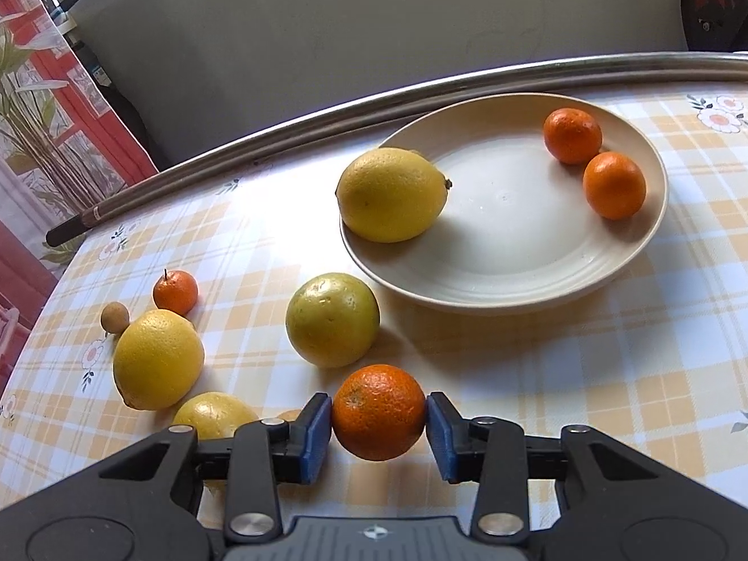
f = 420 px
If detections are sorted by top-left-origin y in ascending order, which comes first, the orange mandarin near (379, 411) or the brown longan?
A. the brown longan
B. the orange mandarin
A
Looking from the camera, on which side of the lemon would you find the small stemmed mandarin near (175, 292), right or left?
A. left
B. right
A
One statement says the brown longan is right of the image centre; another says it is left. Which should be accepted, the first or the second?
A. the second
B. the first
A
To slide the lemon horizontally in the image until it touches the small stemmed mandarin near (175, 292), which way does the lemon move, right or left?
A. left
B. right
A
If you kept only the pixel columns with index above width / 2, would the brown longan still be visible?
A. yes
B. no
B
